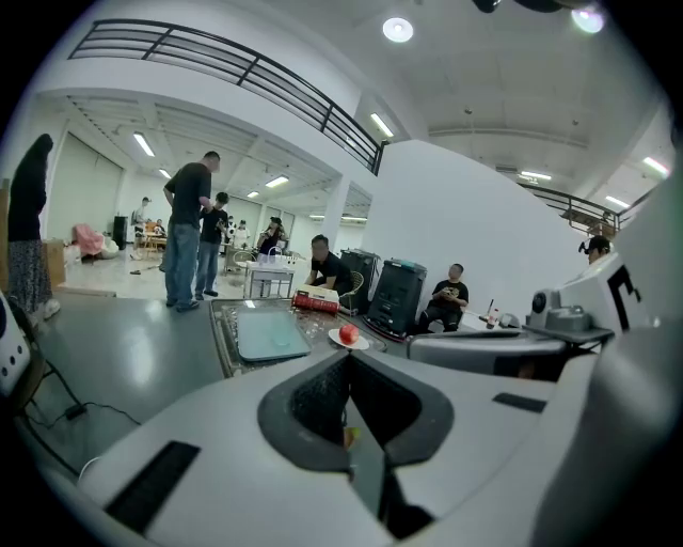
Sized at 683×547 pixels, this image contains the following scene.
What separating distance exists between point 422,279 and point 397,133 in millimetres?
5460

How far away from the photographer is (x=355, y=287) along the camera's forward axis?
2137 millimetres

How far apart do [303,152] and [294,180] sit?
1.972m

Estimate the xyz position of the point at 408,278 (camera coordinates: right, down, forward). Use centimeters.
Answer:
(82.0, 6.7, 197.9)

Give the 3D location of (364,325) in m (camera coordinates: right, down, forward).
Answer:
(0.304, 0.776, 2.321)

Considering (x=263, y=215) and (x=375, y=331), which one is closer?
(x=375, y=331)

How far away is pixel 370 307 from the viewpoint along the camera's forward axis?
230.3cm

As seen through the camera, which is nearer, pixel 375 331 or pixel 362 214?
pixel 375 331

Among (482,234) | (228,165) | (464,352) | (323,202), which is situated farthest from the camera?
(323,202)

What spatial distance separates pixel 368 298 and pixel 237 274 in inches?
138.99

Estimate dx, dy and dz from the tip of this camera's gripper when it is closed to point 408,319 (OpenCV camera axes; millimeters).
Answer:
(853, 576, 1925)

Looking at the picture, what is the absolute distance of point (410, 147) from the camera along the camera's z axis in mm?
2782

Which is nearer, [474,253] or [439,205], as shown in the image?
[474,253]

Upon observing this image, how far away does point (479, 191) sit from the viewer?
1992 mm

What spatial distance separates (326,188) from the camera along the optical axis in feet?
12.302

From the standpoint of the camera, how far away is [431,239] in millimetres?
2490

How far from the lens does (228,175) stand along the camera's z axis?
3.634m

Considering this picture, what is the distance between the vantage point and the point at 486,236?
1.958 metres

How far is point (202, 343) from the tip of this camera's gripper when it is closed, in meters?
1.979

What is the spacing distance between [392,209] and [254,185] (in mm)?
4320

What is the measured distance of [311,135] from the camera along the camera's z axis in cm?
201.4

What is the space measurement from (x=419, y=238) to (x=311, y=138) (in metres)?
2.415

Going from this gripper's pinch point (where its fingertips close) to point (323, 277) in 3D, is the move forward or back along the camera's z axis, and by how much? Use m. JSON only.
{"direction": "forward", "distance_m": 1.884}

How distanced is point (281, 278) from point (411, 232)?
93.07 inches

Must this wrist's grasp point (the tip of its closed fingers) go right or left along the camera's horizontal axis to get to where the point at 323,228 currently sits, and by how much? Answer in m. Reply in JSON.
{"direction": "left", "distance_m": 0.376}

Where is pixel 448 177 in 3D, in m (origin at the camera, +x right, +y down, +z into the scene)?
(1.841, -1.676, 2.305)

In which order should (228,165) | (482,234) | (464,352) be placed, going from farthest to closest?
(228,165)
(482,234)
(464,352)
